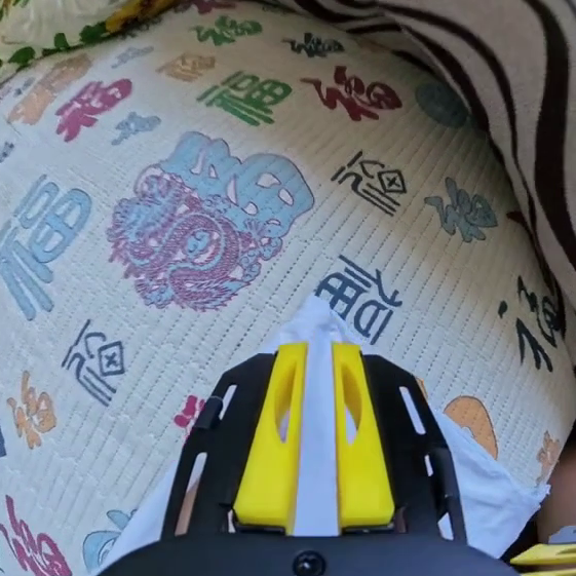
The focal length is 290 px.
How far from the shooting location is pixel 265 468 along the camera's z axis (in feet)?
0.214

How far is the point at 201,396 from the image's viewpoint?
0.216 metres

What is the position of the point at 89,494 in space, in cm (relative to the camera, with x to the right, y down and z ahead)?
(-18.8, 17.3, 18.2)

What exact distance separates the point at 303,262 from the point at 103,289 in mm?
188

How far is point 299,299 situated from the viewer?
24.7 centimetres

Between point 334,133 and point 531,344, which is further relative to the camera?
point 334,133

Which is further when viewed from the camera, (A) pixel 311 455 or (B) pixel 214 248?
(B) pixel 214 248

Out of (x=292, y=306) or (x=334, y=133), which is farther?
(x=334, y=133)

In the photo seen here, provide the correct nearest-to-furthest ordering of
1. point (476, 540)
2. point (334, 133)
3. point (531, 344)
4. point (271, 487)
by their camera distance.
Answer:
point (271, 487), point (476, 540), point (531, 344), point (334, 133)

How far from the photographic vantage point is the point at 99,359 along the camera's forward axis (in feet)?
0.728

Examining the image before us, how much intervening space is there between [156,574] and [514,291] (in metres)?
0.362

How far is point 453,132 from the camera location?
341 mm

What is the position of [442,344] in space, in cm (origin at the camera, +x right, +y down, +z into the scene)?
(14.1, 4.8, 23.6)

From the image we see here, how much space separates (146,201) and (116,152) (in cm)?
10.2

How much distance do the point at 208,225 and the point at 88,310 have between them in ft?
0.453

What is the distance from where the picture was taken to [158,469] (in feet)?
0.638

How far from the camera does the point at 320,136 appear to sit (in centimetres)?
31.7

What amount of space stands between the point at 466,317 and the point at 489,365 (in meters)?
0.053

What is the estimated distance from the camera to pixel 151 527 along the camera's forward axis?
0.580 feet

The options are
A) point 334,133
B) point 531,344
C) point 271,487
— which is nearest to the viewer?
point 271,487

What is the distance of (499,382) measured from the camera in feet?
0.734

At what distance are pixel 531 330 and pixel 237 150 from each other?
37.8 centimetres

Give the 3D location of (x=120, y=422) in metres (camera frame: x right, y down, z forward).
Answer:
(-0.146, 0.107, 0.206)
